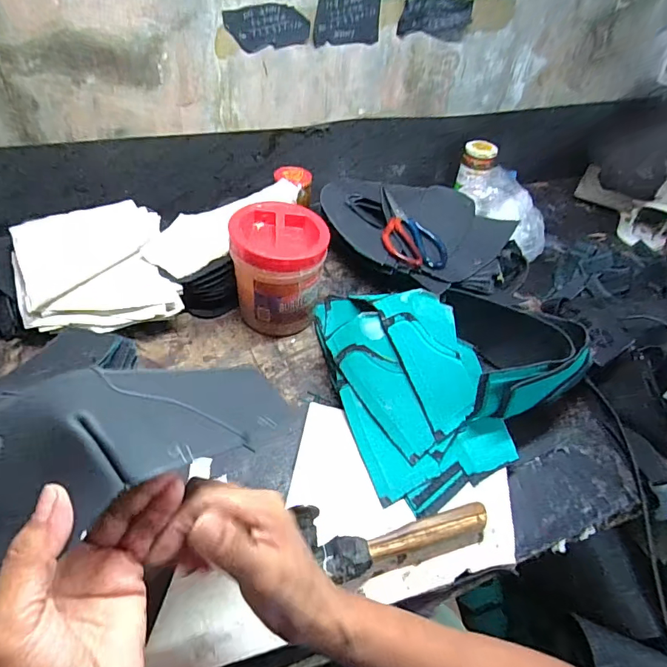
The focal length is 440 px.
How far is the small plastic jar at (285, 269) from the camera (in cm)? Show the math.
Edges: (278, 201), (278, 337)
Actual size ≈ 18.1 cm
Size in pixels = 337 - 201 = 136 px
Depth = focal length * actual size / size in pixels = 440 * 18.1 / 136 = 58.6 cm
